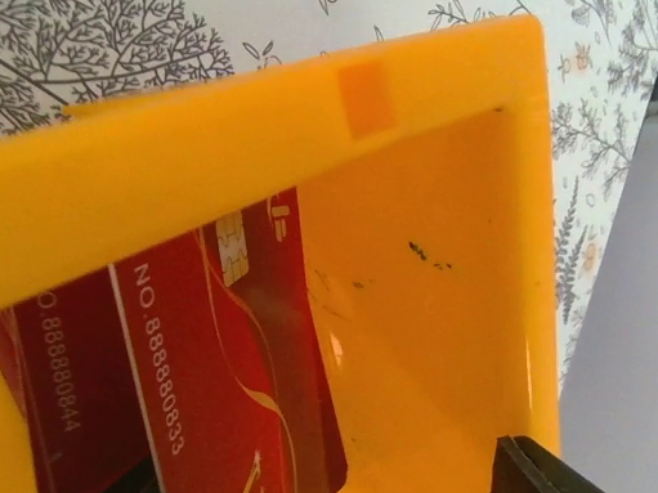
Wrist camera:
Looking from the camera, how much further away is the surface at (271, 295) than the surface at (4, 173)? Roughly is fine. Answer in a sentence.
I'd say 7 centimeters.
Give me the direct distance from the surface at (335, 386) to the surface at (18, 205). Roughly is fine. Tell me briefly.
About 10 centimeters, straight-line.
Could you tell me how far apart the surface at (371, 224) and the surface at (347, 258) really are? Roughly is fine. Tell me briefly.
About 1 centimeter, straight-line.
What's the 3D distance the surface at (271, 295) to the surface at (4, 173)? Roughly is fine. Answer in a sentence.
I'd say 7 centimeters.
